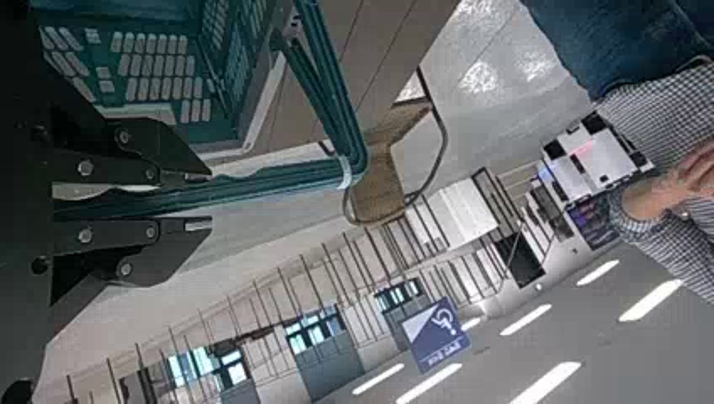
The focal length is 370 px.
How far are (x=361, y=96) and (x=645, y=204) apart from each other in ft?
1.95

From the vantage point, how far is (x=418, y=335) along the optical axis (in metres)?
3.67

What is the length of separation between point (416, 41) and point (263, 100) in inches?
16.35

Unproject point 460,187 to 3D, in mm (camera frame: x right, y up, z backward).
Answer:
(1501, 276, -5419)

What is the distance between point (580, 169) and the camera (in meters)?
5.66

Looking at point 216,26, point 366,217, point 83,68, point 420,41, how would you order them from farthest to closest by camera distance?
point 366,217, point 420,41, point 216,26, point 83,68

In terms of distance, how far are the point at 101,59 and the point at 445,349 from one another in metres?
3.88

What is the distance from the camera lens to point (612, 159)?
518.1 cm

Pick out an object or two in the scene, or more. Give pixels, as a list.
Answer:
- sleeve (270, 179)

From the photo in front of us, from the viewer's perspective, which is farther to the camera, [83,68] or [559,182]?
[559,182]

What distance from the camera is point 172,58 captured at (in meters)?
0.28

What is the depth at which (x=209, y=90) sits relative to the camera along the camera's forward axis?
0.29 m

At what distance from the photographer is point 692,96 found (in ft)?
2.15

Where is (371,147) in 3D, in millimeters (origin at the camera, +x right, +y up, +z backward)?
(62, 305, -1888)

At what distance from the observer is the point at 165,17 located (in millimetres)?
293

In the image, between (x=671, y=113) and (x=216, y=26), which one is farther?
(x=671, y=113)

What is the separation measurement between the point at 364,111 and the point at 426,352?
11.054 feet

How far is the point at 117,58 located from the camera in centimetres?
25.9
